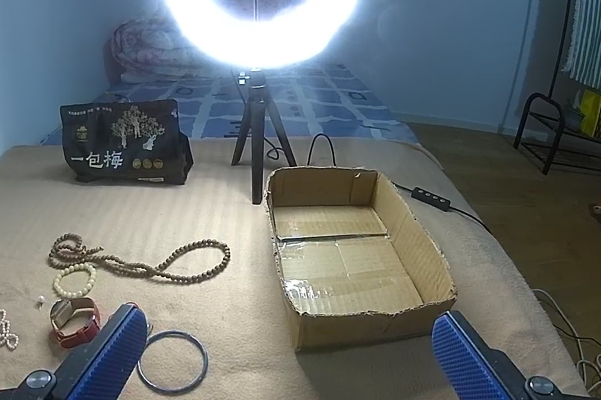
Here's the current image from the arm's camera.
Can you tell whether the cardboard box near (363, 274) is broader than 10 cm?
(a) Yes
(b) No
a
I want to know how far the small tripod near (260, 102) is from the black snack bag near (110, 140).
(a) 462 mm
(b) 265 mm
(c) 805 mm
b
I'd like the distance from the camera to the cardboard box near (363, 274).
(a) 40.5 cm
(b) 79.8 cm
a
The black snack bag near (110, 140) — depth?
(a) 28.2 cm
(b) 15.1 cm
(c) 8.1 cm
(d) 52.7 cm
d
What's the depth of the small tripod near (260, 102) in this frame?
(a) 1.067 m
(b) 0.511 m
b
